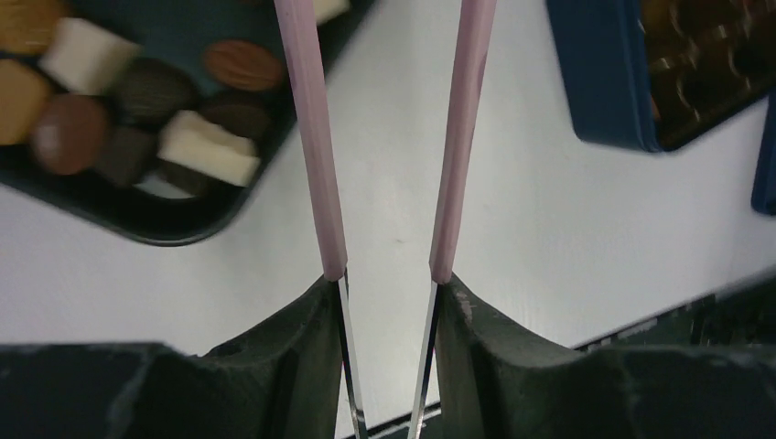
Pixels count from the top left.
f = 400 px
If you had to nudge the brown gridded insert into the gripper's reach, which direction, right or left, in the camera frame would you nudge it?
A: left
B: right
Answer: A
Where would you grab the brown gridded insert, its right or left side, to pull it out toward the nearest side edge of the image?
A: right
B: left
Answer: A
